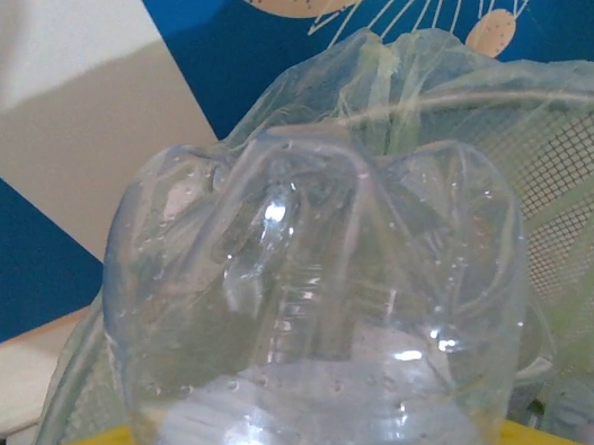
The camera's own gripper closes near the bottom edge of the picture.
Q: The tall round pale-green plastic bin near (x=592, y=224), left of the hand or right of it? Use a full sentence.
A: In this image, the tall round pale-green plastic bin near (x=592, y=224) sits on the gripper's right.
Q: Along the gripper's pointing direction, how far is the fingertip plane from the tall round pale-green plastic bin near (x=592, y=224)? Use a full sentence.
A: Looking down the gripper's axis, the fingertips are behind the tall round pale-green plastic bin near (x=592, y=224) by 10.3 centimetres.
